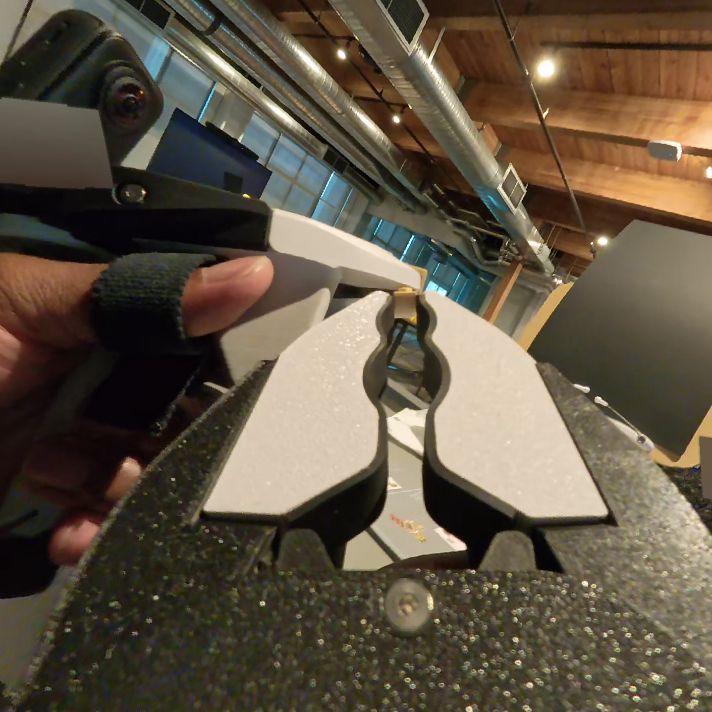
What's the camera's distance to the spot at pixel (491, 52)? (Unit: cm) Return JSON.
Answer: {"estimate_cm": 352.1}
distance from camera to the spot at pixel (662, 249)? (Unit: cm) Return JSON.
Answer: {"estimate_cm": 70.2}
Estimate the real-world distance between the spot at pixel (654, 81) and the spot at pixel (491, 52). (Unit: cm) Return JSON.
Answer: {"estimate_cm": 147.6}
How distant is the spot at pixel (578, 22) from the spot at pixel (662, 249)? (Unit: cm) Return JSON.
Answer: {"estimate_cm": 264.8}
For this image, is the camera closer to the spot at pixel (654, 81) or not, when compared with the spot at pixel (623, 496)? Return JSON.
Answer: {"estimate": false}
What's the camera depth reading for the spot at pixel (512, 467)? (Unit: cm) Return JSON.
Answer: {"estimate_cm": 7.0}
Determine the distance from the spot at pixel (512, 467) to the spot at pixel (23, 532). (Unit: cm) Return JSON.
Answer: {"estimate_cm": 14.1}
